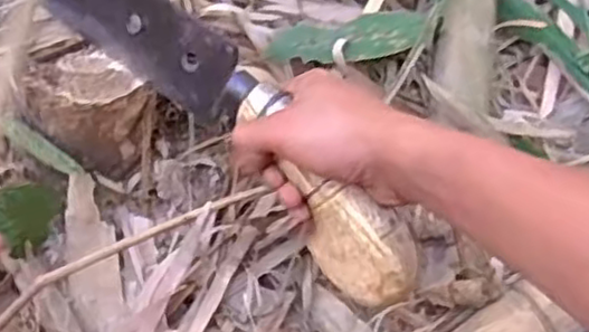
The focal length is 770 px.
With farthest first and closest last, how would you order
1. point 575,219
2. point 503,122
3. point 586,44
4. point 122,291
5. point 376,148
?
point 586,44 > point 503,122 > point 122,291 > point 376,148 > point 575,219

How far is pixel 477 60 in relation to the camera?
2.333ft

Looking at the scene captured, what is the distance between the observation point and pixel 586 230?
14.19 inches

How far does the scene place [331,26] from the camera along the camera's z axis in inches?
27.34

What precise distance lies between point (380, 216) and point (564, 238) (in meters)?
0.131

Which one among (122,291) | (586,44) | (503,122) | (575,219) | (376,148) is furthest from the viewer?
(586,44)

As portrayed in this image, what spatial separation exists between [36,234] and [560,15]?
54.5 centimetres

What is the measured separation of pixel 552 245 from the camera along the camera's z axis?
1.235 ft

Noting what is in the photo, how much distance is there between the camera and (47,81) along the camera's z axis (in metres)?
0.536

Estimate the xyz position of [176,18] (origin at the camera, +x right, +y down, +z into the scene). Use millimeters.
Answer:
(-80, -99, 511)

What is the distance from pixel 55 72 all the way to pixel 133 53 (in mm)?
59

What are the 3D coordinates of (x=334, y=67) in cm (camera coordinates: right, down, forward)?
(3.4, -8.6, 68.4)

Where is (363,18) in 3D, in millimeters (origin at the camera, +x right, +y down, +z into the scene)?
(61, -133, 704)

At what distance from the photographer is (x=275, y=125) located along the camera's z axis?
47.2 centimetres

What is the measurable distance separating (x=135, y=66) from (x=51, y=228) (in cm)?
15.9

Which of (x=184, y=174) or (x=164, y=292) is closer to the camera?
(x=164, y=292)

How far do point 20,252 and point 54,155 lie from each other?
0.279 feet

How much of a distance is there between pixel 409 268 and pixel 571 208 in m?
0.140

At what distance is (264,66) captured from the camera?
2.218 ft

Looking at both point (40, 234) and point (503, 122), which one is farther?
point (503, 122)

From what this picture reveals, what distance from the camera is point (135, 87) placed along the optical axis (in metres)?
0.554

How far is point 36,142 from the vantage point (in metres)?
0.560
